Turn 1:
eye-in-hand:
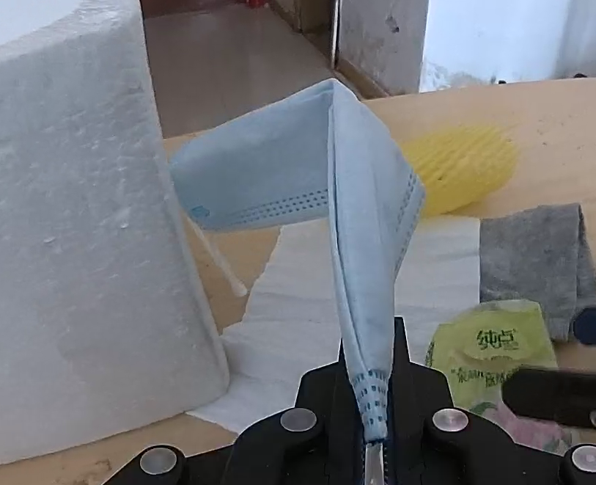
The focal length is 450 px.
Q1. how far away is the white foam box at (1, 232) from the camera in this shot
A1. 98mm

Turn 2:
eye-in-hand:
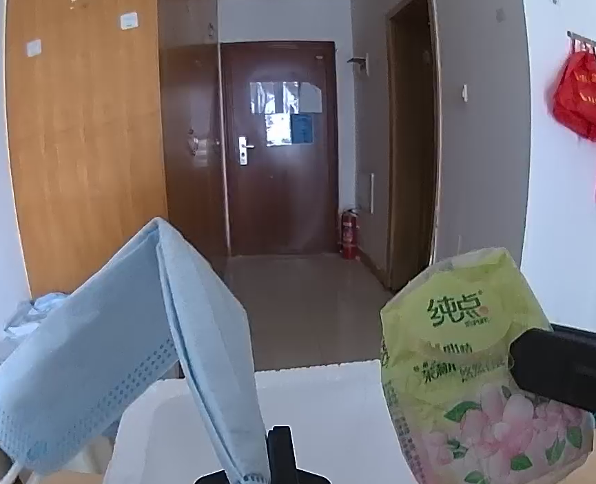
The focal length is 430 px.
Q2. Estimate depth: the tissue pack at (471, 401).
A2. 114mm

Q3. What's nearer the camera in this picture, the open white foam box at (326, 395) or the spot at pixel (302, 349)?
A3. the open white foam box at (326, 395)

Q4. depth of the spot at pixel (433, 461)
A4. 114mm

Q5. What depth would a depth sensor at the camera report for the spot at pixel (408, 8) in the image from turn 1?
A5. 1453mm

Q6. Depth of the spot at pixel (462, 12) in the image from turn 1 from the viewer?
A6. 1373mm

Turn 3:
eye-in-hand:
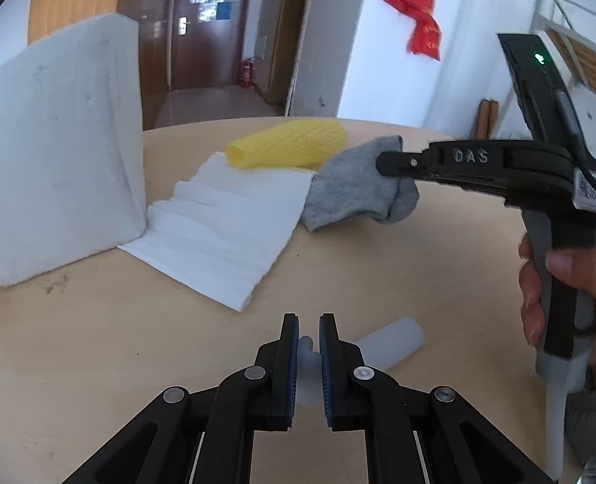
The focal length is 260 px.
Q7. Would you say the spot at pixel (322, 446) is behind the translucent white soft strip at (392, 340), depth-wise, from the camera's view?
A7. no

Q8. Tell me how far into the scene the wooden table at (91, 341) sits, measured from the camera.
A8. 115mm

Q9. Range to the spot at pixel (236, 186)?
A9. 224mm

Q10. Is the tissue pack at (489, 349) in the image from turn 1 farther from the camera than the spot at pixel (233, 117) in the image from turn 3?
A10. no

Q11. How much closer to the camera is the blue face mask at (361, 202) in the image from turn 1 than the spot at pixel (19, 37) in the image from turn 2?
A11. 1057mm

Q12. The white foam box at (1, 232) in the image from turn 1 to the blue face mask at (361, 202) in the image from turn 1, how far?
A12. 91mm

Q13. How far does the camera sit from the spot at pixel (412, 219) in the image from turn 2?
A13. 2853mm

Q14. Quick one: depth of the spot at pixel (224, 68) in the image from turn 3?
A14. 2992mm

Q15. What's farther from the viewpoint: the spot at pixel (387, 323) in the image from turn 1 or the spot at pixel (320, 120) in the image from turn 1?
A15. the spot at pixel (320, 120) in the image from turn 1

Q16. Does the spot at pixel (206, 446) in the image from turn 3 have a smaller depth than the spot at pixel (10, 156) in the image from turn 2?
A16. yes

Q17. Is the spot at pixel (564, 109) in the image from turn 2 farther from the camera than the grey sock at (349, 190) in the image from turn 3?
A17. yes

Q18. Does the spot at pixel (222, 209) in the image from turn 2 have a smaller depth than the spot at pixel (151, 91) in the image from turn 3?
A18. no

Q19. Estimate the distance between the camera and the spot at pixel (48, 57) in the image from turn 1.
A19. 80mm

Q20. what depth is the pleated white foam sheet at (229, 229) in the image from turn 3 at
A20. 188mm

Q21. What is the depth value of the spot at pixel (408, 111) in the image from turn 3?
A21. 1550mm

